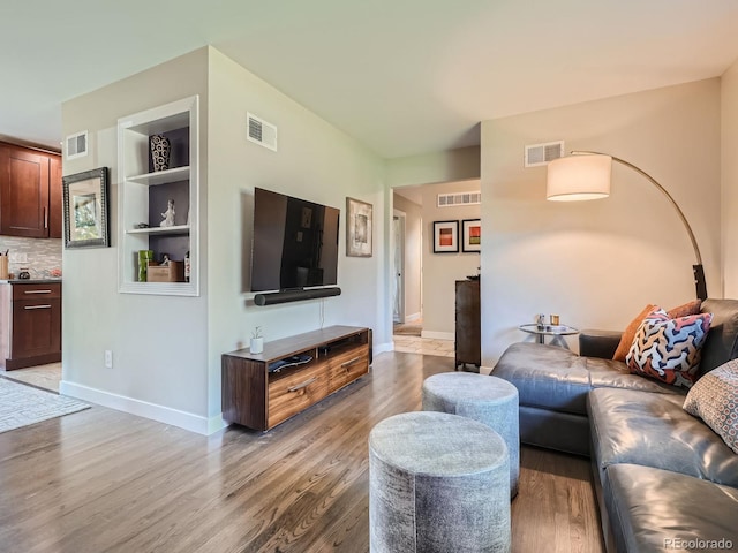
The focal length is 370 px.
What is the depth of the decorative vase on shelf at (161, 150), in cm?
280.1
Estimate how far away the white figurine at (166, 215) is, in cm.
281.8
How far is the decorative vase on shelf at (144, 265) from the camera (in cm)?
285.7
